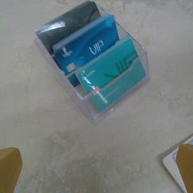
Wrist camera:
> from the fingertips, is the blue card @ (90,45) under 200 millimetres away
yes
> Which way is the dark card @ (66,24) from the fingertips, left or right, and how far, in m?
0.040 metres to the left
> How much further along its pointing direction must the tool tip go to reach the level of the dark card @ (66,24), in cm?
14.7 centimetres
